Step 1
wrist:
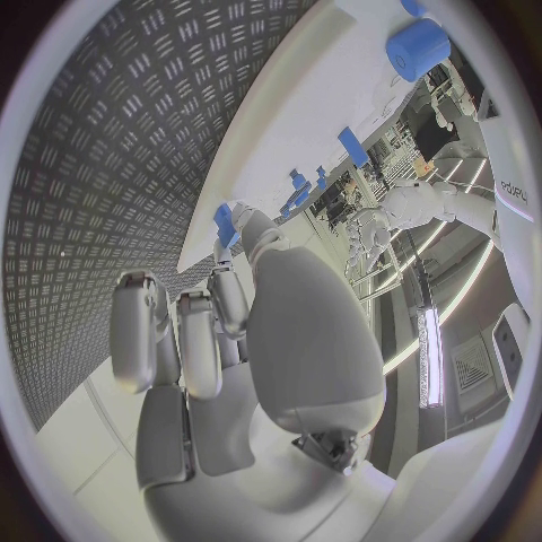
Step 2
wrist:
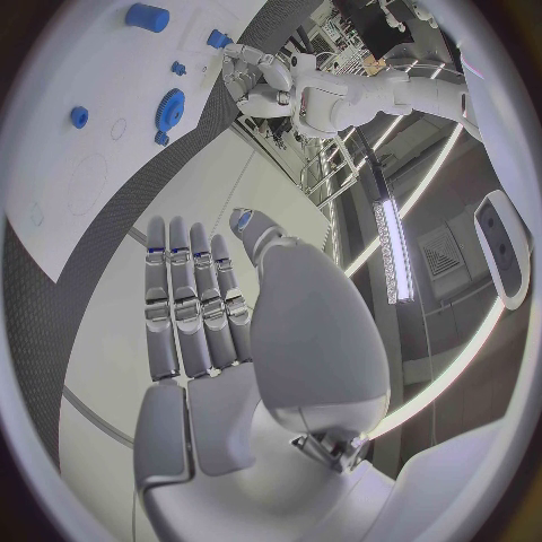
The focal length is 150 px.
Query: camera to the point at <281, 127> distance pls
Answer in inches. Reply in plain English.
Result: That's 64.3 inches.
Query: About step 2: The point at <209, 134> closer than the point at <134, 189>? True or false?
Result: False
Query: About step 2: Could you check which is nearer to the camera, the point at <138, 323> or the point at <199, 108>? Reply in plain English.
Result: The point at <199, 108> is closer.
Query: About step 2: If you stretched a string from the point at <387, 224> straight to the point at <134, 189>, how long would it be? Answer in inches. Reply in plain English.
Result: The distance is about 33.3 inches.
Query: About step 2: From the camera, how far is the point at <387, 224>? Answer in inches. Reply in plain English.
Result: Around 21.0 inches.
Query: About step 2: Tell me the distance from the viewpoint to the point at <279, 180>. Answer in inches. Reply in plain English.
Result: Looks like 52.5 inches.
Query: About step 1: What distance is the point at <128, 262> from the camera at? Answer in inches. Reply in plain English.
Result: Depth: 3.4 inches.
